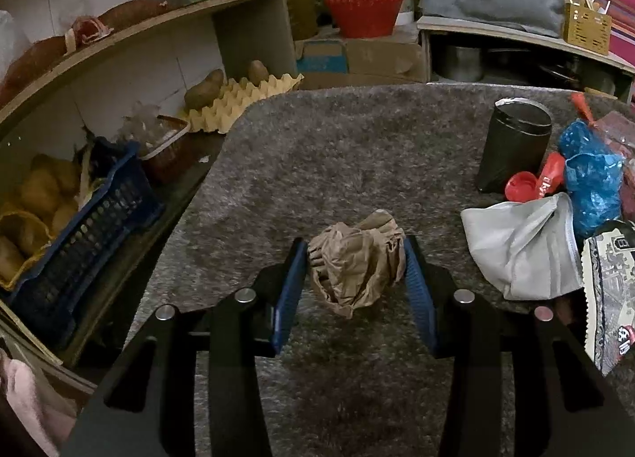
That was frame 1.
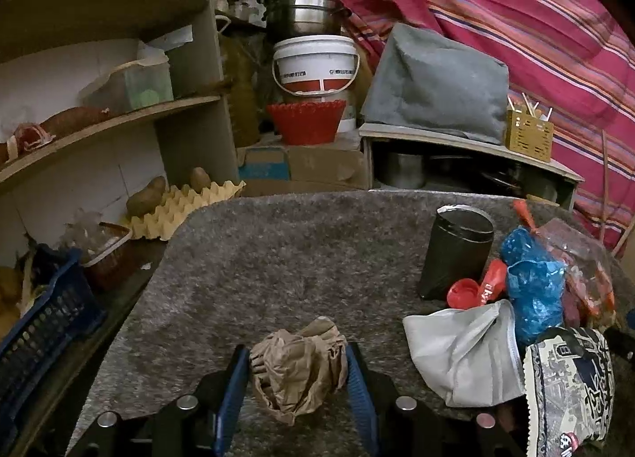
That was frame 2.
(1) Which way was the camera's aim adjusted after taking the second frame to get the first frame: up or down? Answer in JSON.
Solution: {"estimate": "down"}
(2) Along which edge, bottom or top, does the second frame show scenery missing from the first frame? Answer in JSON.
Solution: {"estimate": "top"}
